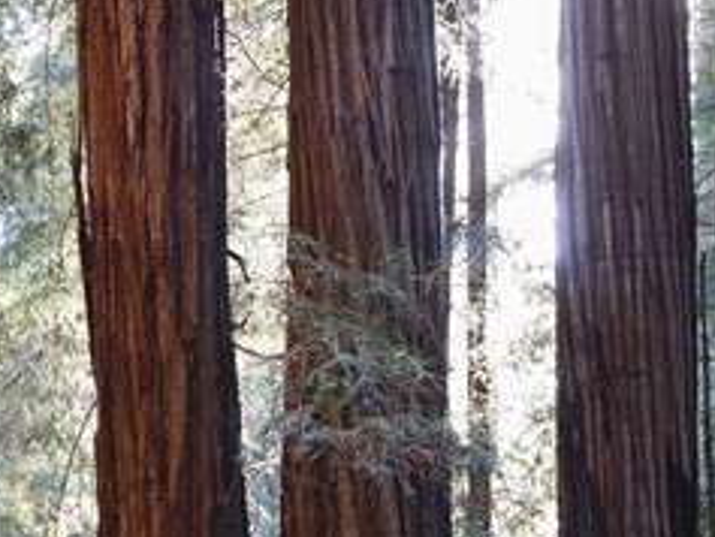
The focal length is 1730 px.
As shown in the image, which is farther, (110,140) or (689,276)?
(689,276)

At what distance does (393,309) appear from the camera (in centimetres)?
554

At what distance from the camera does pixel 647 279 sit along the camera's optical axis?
617cm

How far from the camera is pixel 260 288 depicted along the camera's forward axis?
5841 millimetres

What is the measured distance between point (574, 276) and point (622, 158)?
0.47 metres

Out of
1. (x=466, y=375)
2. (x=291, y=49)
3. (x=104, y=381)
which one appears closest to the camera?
(x=104, y=381)

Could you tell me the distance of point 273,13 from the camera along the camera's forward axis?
702 cm

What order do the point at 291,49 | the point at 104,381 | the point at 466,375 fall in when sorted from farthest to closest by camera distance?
1. the point at 466,375
2. the point at 291,49
3. the point at 104,381

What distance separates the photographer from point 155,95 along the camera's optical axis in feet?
16.7

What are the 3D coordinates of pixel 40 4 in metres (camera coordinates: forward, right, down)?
(7.90, -1.44, -1.20)

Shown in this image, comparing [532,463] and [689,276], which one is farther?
[532,463]

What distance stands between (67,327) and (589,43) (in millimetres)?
2672

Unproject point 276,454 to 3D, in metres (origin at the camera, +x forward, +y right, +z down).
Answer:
(5.84, -0.28, 0.63)

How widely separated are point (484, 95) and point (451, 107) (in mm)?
1132

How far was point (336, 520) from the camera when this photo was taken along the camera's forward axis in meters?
5.45

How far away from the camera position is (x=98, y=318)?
16.6 ft

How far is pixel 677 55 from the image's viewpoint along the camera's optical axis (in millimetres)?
6447

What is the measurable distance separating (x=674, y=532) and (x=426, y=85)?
1774mm

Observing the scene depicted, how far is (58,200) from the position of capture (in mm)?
7989

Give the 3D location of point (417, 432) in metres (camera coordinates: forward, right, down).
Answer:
(5.16, 0.18, 0.49)

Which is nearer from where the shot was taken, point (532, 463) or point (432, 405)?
point (432, 405)

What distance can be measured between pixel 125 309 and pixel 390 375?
2.68 feet

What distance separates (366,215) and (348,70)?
498 millimetres
